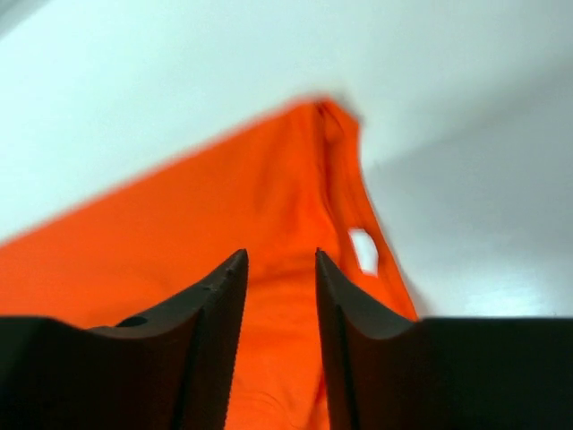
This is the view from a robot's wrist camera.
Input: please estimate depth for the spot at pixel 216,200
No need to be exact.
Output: 25 cm
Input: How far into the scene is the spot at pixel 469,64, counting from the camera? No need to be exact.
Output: 19 cm
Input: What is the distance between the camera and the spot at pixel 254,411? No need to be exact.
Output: 27 cm
